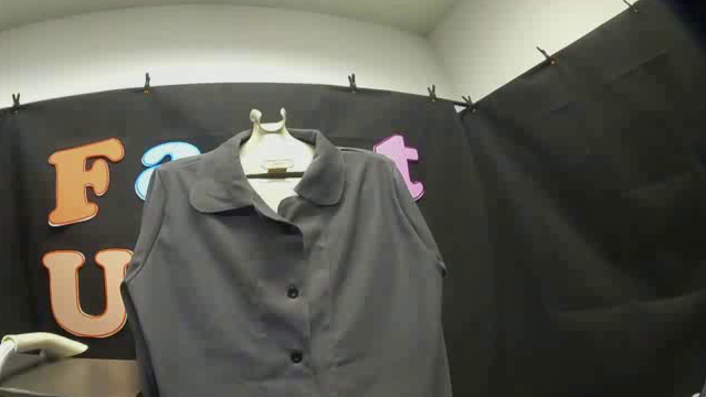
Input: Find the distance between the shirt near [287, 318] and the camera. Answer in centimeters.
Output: 43.3 centimeters or so.
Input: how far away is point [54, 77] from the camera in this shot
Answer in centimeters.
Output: That's 133.0 centimeters.
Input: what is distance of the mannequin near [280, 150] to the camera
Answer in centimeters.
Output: Around 57.6 centimeters.
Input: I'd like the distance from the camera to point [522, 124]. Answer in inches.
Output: Looks like 60.3 inches.
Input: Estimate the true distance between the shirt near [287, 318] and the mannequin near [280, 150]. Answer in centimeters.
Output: Roughly 30.4 centimeters in a straight line.
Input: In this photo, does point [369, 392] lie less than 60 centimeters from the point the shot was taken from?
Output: Yes
